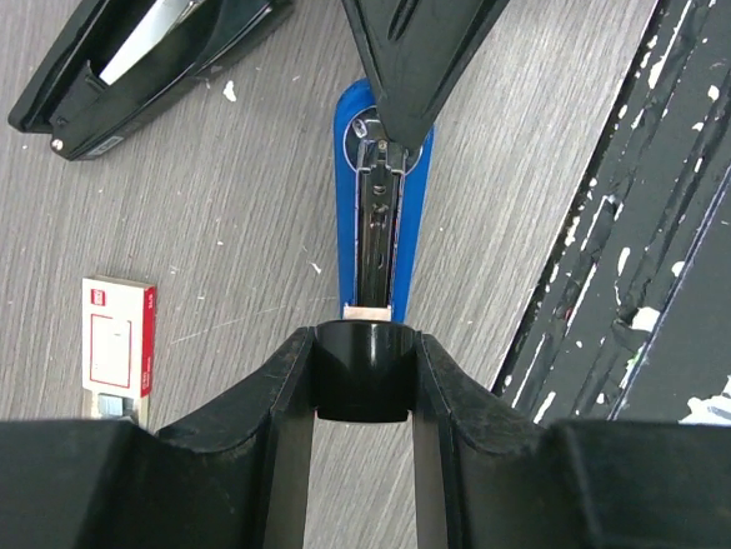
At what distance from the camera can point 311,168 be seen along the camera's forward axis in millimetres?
267

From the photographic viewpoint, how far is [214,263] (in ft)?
0.928

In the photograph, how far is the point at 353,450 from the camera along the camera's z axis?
28.8cm

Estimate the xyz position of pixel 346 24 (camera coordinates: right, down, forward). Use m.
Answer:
(-0.010, -0.129, 0.255)

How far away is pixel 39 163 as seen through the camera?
0.947ft

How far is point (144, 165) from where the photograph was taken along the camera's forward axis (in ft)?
0.919

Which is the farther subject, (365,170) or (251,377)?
(365,170)

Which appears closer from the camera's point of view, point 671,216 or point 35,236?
point 671,216

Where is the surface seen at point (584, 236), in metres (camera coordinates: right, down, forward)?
(0.113, -0.019, 0.253)

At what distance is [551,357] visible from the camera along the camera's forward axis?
10.39 inches

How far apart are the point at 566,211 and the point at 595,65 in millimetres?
72

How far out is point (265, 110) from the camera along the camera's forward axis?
0.266 metres

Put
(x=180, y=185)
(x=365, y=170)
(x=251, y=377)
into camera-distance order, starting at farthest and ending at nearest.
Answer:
(x=180, y=185)
(x=365, y=170)
(x=251, y=377)

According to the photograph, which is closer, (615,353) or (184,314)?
(615,353)

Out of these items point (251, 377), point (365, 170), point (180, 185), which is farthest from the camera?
point (180, 185)

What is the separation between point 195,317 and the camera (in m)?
0.289

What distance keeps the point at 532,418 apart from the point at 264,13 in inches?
9.88

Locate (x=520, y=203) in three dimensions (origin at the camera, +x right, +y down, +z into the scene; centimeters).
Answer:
(8.1, -3.7, 25.5)

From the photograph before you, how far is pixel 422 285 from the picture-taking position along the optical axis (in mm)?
268

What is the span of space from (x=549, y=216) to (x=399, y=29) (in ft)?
0.477

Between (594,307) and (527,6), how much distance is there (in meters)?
0.155

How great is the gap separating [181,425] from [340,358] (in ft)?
0.175
